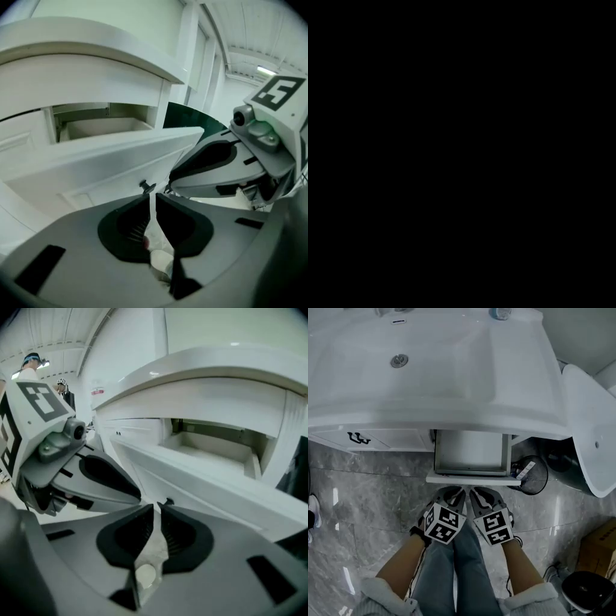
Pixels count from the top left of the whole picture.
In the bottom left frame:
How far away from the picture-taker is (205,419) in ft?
0.522

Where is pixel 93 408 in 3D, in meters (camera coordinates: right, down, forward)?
(-0.415, -0.356, 0.503)

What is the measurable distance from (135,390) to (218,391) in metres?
0.233

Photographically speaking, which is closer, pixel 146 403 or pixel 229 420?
pixel 229 420

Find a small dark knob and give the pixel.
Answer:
[167,501]

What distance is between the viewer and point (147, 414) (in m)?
0.264

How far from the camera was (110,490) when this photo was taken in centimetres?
10.8

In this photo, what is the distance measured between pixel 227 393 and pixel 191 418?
9.2 centimetres

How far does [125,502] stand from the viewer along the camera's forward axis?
114mm

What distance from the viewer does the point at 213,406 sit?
0.136m

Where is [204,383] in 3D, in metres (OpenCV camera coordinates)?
(0.093, -0.150, 0.122)

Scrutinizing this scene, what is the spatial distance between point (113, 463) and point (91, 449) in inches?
1.93

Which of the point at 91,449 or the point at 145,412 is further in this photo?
the point at 145,412

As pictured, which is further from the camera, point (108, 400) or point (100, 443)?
point (100, 443)

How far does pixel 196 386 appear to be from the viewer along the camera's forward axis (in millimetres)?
136

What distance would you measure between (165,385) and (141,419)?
142 millimetres

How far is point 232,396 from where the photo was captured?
0.102 m

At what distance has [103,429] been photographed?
593 mm
